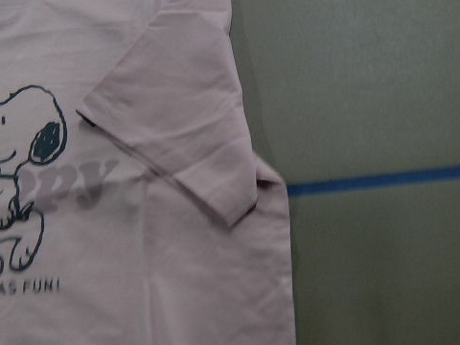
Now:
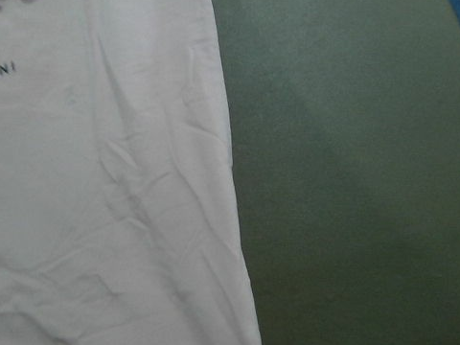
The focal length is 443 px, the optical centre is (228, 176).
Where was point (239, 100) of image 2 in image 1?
out of view
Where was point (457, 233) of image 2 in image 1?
out of view
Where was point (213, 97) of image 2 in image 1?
out of view
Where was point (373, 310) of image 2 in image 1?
out of view
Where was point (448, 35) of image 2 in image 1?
out of view
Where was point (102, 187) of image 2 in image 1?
out of view
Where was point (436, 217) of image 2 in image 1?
out of view
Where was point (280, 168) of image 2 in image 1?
out of view
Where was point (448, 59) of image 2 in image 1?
out of view
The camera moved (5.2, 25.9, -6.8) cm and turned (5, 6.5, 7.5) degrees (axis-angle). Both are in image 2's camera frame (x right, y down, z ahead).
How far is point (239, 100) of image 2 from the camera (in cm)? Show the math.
Same point in image 1: out of view, so can't triangulate
Depth: about 35.6 cm
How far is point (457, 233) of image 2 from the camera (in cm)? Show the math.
Same point in image 1: out of view, so can't triangulate
Depth: about 30.7 cm
